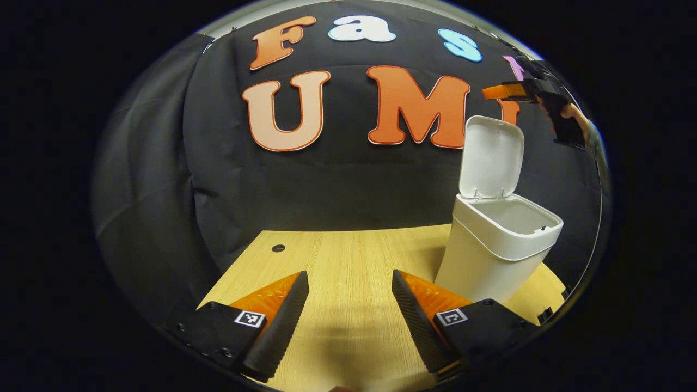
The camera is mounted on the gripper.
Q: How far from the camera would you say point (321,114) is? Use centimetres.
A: approximately 46.0 cm
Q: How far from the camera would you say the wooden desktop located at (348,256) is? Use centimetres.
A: approximately 58.4 cm
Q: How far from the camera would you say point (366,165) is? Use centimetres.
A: approximately 55.2 cm
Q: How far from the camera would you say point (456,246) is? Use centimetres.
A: approximately 30.5 cm
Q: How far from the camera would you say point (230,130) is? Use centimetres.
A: approximately 45.6 cm
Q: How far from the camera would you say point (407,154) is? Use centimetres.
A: approximately 53.0 cm
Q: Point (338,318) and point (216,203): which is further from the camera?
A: point (216,203)
